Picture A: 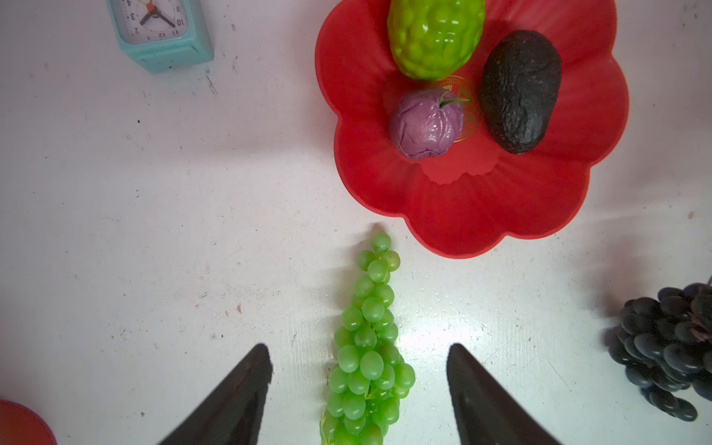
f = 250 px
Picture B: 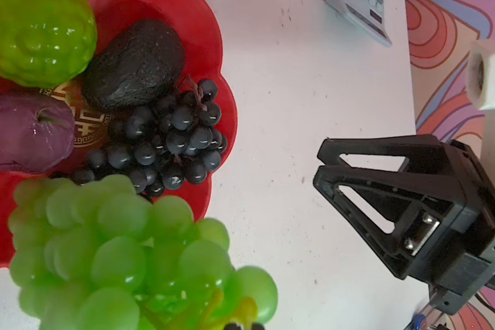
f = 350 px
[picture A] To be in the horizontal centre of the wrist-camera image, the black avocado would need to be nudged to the left.
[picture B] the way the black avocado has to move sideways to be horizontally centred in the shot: right.
